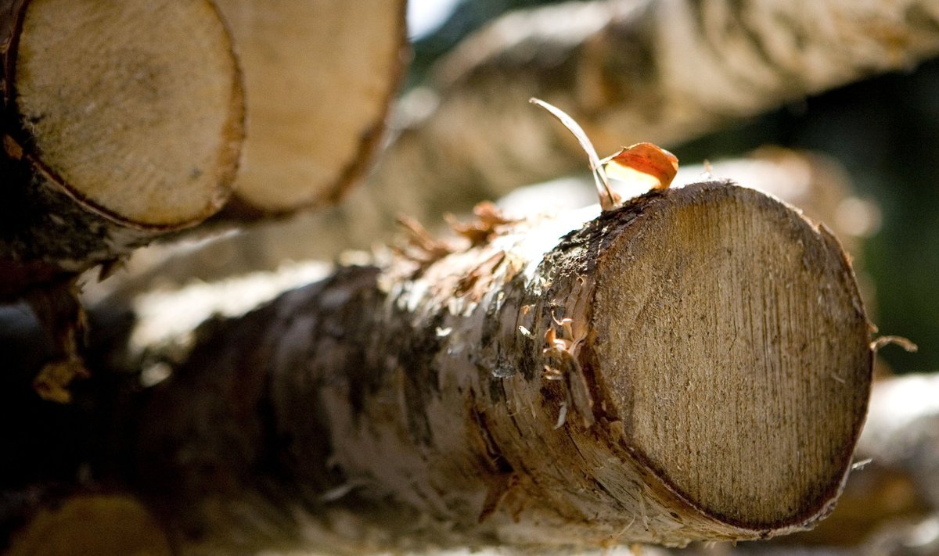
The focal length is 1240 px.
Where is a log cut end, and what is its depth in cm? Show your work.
Position in the image: (734, 356)
Opposite edges: (681, 190), (785, 528)
Apparent size = sqrt((785 - 681)^2 + (528 - 190)^2) = 354 px
Physical size: about 12.1 cm
Depth = focal length * physical size / apparent size = 1240 * 12.1 / 354 = 42.4 cm
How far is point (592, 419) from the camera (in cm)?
39.8
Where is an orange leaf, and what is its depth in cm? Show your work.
Position in the image: (643, 163)
Opposite edges: (602, 160), (677, 166)
Apparent size = sqrt((677 - 602)^2 + (166 - 160)^2) = 75 px
Physical size: about 2.6 cm
Depth = focal length * physical size / apparent size = 1240 * 2.6 / 75 = 43.0 cm
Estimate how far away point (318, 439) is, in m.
0.551
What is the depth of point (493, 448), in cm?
46.3
